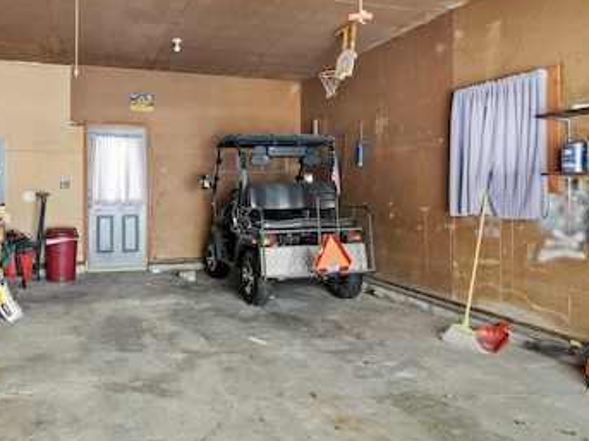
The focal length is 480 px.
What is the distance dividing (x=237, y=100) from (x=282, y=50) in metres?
1.71

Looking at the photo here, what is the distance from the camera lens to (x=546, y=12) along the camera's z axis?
4.10 m

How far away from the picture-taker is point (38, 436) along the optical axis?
237 cm

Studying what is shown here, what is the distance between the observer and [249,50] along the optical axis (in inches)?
251

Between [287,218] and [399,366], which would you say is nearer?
[399,366]

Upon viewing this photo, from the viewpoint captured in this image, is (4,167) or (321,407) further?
(4,167)

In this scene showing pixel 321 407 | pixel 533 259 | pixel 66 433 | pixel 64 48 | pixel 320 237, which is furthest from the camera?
pixel 64 48

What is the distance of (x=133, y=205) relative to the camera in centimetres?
734

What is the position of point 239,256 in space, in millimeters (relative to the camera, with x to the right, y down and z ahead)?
(-679, 429, 5716)

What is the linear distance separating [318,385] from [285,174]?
5.26 metres

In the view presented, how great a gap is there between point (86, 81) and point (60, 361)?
4969mm

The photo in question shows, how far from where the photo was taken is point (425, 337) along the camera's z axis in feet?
14.4

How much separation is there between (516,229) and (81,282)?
5249 mm

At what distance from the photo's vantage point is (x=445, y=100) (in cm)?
514

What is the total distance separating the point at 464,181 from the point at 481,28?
1.44 metres

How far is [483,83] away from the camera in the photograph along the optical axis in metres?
4.66

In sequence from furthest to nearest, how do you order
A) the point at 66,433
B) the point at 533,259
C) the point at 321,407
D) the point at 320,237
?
the point at 320,237 > the point at 533,259 > the point at 321,407 > the point at 66,433

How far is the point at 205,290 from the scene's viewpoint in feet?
19.8

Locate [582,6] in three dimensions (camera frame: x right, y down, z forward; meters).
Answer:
(2.16, -1.63, 3.84)

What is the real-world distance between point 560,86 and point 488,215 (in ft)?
4.04

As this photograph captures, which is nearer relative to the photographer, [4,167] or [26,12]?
[26,12]

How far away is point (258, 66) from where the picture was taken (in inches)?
283

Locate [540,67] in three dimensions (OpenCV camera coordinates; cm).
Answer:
(200, -127, 418)
